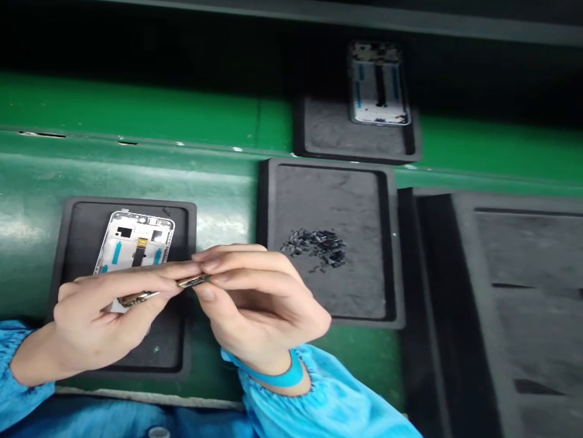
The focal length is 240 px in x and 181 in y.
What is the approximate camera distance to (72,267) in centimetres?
20.4

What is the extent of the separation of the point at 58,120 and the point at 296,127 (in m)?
0.327

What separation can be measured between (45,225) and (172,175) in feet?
0.603

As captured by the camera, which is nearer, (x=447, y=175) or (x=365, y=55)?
(x=365, y=55)

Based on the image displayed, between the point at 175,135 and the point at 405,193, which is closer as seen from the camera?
the point at 175,135

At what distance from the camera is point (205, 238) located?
0.312m

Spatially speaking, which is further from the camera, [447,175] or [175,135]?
[447,175]

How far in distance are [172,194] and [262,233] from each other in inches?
4.86

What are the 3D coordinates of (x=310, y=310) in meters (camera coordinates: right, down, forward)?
(0.010, 0.076, 0.198)

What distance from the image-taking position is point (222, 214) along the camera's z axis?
1.072 ft

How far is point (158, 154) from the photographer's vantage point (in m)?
0.282

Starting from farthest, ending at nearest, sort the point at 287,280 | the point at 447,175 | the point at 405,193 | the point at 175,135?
the point at 447,175, the point at 405,193, the point at 175,135, the point at 287,280

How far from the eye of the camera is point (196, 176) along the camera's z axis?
0.309 m

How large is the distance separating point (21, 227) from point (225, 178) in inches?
10.81

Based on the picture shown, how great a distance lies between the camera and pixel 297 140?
39.0cm

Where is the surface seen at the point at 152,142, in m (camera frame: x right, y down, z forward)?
(-0.148, -0.132, 0.280)

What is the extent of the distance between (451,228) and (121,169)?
36.9 centimetres

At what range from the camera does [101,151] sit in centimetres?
23.9

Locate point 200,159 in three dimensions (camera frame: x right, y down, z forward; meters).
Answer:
(-0.093, -0.100, 0.312)

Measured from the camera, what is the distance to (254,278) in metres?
0.174

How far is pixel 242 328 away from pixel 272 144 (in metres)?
0.306

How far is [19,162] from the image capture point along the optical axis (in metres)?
0.178

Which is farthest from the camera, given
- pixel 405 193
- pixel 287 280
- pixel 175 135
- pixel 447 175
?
pixel 447 175
